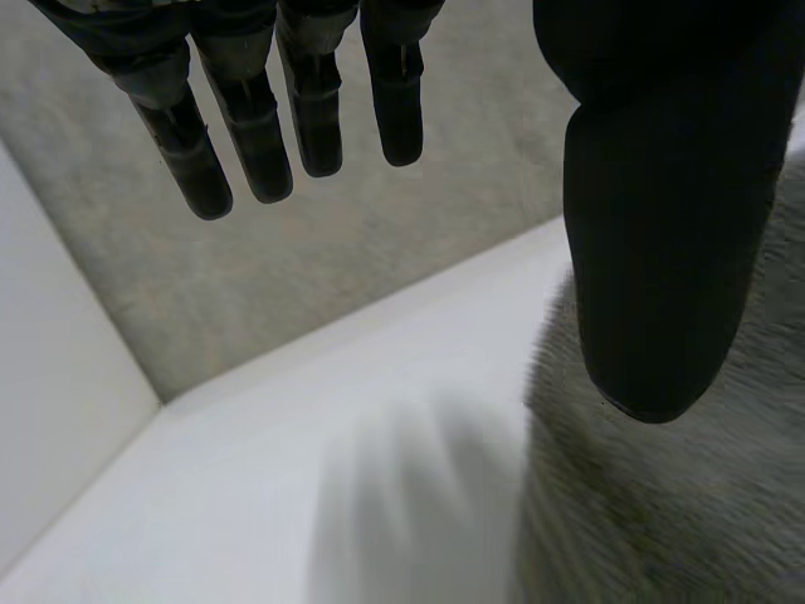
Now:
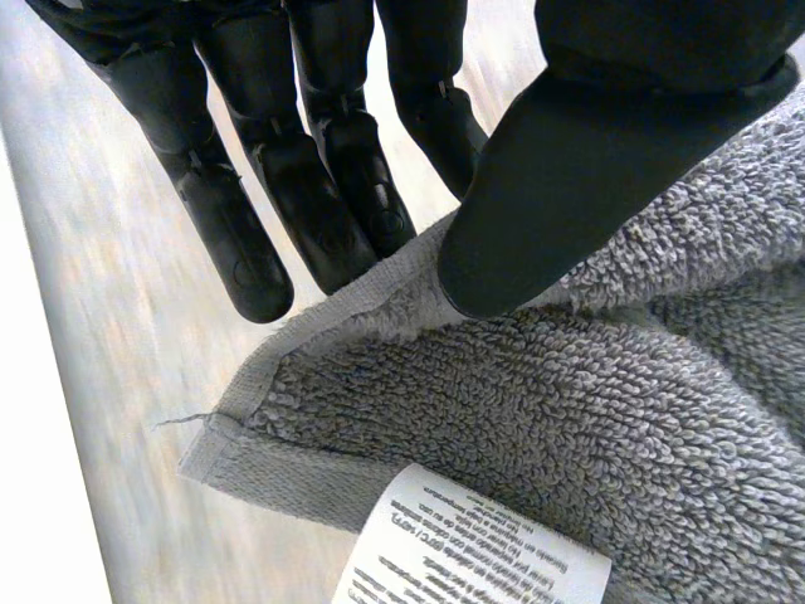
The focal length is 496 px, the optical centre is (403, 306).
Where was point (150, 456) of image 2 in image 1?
[38, 92]
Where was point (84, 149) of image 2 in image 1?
out of view
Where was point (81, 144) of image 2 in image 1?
out of view
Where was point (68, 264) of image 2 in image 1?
out of view
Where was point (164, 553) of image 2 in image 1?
[76, 175]
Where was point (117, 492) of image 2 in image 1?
[19, 126]
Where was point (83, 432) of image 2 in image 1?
out of view
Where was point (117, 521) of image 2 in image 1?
[27, 151]
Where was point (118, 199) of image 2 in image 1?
out of view
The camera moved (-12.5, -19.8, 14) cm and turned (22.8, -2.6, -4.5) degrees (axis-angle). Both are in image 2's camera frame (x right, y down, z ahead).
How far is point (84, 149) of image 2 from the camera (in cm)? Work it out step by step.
In image 1: out of view, so can't triangulate
Depth by eye ≈ 56.6 cm
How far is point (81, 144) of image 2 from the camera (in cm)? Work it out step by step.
In image 1: out of view, so can't triangulate
Depth by eye ≈ 56.6 cm
